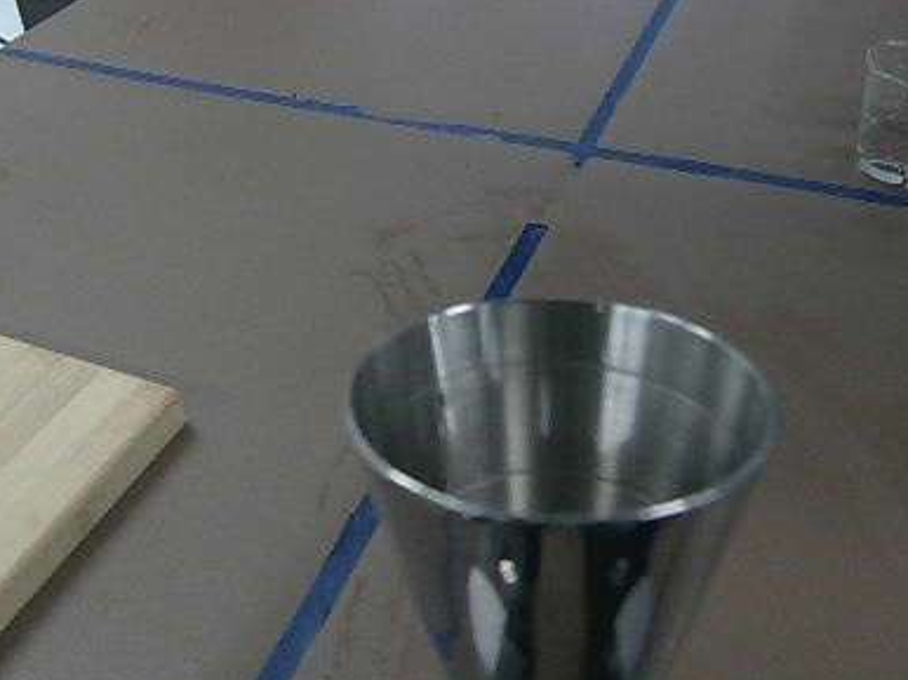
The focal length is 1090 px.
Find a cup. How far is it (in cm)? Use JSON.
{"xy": [906, 144], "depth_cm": 52.8}
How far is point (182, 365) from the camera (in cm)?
44.9
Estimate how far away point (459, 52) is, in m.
0.68
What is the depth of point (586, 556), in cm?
17.6
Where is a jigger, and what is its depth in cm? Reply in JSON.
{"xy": [521, 547], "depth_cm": 17.7}
